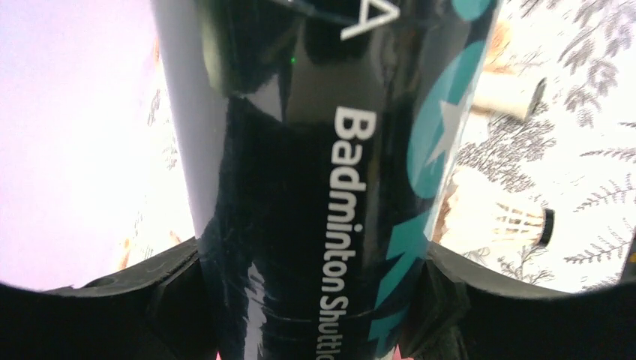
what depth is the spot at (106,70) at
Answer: 57.4 centimeters
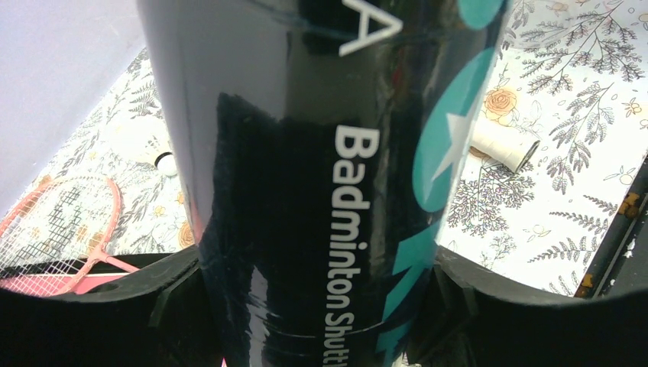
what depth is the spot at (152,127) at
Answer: 48.7 centimeters
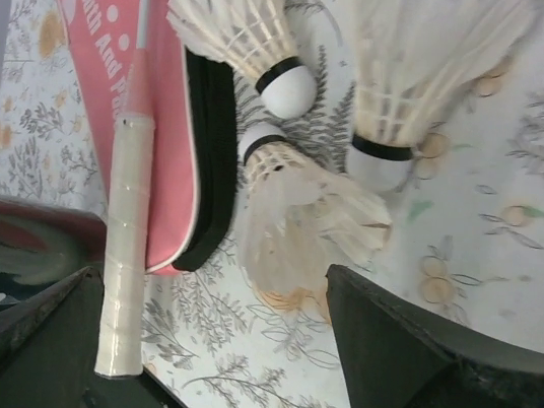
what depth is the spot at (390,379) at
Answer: 9.6 centimeters
